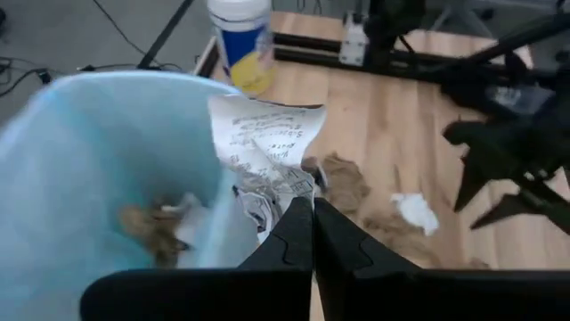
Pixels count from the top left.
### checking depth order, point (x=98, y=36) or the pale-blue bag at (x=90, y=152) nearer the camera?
The pale-blue bag at (x=90, y=152)

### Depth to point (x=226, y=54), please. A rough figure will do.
53 cm

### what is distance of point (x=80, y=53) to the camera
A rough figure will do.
192 cm

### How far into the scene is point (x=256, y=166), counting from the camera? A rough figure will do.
12 cm

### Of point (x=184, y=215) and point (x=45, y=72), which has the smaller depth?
Point (x=184, y=215)

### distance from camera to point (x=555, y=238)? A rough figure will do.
46 cm

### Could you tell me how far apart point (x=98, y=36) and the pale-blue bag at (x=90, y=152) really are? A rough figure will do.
226 cm

